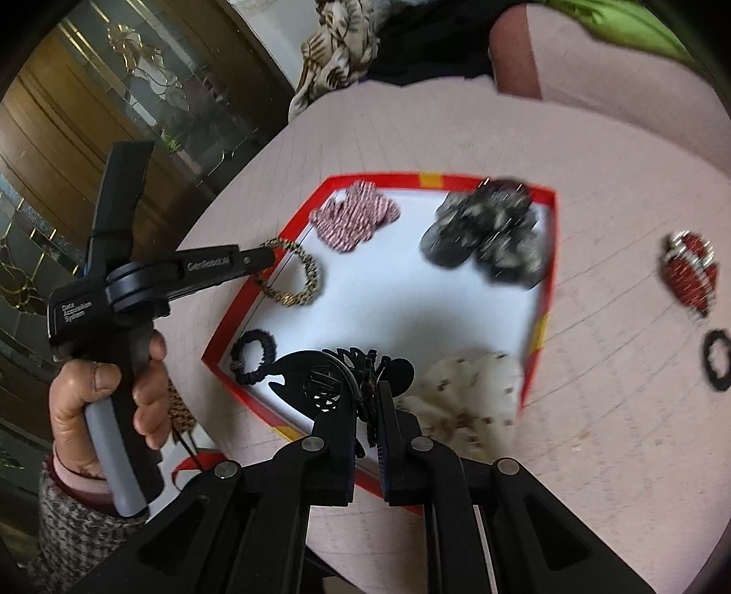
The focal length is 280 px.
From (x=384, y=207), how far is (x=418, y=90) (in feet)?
1.362

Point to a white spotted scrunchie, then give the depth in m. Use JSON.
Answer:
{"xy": [471, 393], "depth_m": 0.127}

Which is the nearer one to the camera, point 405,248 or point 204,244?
point 405,248

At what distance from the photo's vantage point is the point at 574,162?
221 mm

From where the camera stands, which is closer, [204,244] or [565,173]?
[565,173]

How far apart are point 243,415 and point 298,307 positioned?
117 mm

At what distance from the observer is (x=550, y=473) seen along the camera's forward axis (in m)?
0.123

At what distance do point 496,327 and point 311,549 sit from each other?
225mm

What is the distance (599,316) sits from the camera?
0.504ft

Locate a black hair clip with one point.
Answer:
[329, 379]

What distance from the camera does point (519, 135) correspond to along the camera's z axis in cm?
27.6

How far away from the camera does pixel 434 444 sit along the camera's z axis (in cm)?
7.8

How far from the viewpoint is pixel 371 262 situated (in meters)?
0.252

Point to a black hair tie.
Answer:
(254, 361)

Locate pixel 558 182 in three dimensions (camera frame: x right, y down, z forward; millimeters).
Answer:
(211, -143, 219)

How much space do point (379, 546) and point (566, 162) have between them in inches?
16.37

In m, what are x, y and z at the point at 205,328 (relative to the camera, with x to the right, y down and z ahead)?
(-0.202, 0.017, 0.323)

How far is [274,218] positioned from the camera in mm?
380

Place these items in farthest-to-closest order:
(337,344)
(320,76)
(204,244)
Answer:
(320,76) → (204,244) → (337,344)

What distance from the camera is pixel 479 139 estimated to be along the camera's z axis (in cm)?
29.9
